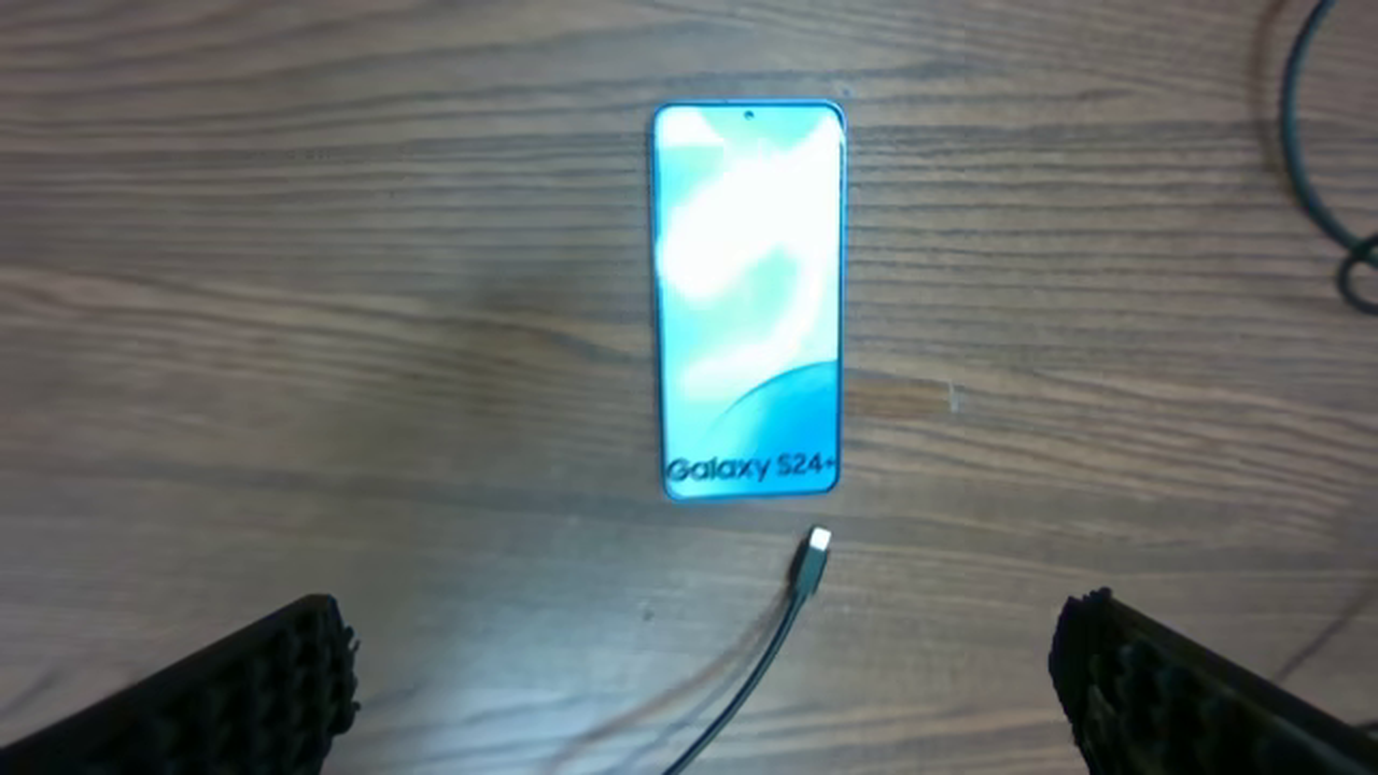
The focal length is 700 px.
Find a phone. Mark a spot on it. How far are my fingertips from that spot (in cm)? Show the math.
Where the fingertips would meet: at (684, 636), depth ≈ 9.5 cm
Phone: at (748, 158), depth ≈ 26.8 cm
Forward = object depth - fingertip depth = 26.8 - 9.5 = 17.3 cm
Right of the fingertips ≈ 2.3 cm
Down from the fingertips ≈ -12.2 cm
Distance = sqrt(forward^2 + right^2 + down^2) = sqrt(17.3^2 + 2.3^2 + (-12.2)^2) = 21.3 cm
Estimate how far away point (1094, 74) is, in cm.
28.4
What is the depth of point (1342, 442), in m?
0.33
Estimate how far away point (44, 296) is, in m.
0.26
